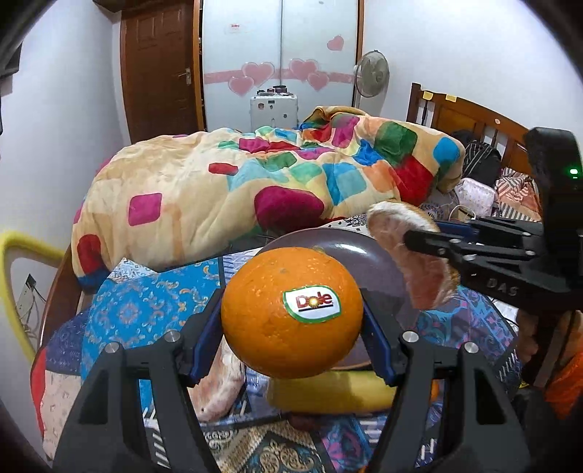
Point (191, 298) and point (320, 346): distance (meters)? Roughly is fine. Answer: 0.21m.
Less than 0.5m from the camera: is that where point (191, 298) is? (yes/no) Answer: Yes.
i need the depth for point (447, 210)
(Unit: meters) Roughly is fine. Answer: 0.65m.
Using depth, how far is point (370, 343) from point (438, 95) (meters)? Roughly is fine. Answer: 1.67m.
What is the depth value of point (370, 343) (meters)? Roughly is fine. Answer: 0.08m.
